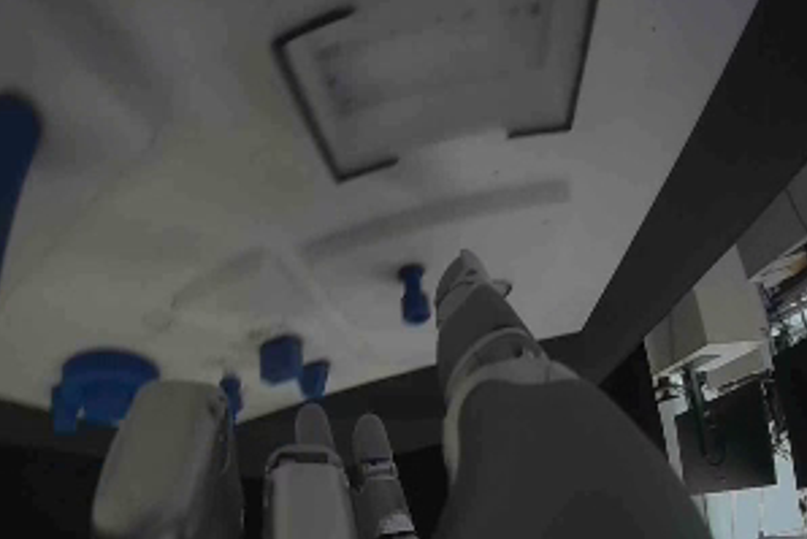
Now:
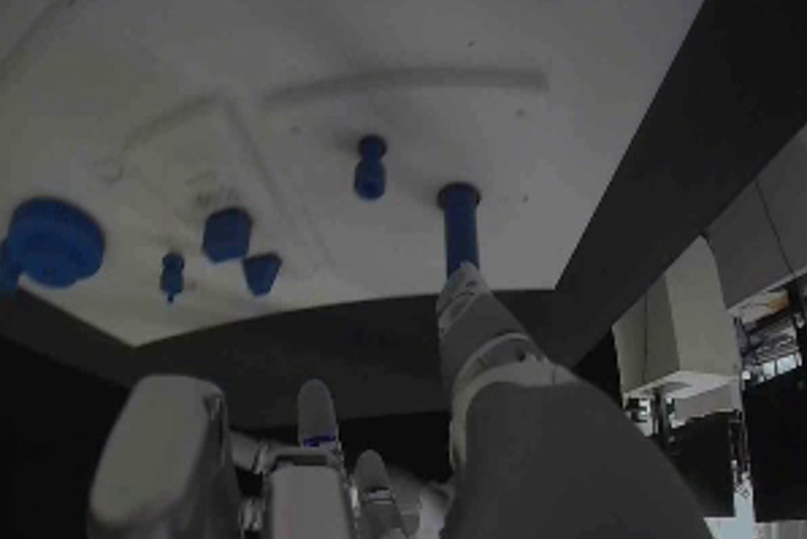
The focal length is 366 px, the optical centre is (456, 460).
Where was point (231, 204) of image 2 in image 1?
[282, 333]
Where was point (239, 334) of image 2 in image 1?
[290, 417]
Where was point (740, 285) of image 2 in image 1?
[760, 255]
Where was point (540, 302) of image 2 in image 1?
[570, 342]
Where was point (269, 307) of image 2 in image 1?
[320, 395]
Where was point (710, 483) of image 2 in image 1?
[749, 450]
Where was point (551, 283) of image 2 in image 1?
[578, 326]
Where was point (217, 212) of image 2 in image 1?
[270, 341]
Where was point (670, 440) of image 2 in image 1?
[704, 414]
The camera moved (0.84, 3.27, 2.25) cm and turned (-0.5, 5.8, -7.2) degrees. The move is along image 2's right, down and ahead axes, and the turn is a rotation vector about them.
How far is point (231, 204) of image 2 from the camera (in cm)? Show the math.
In image 1: (282, 333)
Lens distortion: too large to triangulate
Depth ~ 14.0 cm
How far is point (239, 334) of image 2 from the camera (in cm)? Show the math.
In image 1: (290, 417)
Lens distortion: too large to triangulate
Depth ~ 27.9 cm
